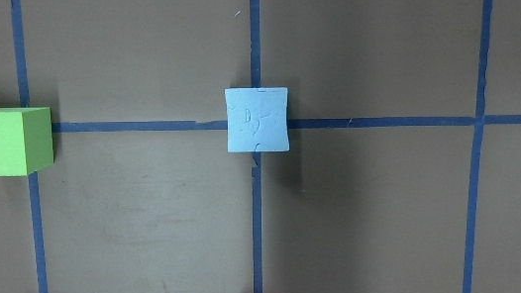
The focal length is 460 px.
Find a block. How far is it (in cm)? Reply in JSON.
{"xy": [4, 142], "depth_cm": 43.0}
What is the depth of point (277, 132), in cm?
44.1
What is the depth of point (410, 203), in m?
0.52
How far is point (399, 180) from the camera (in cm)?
51.3
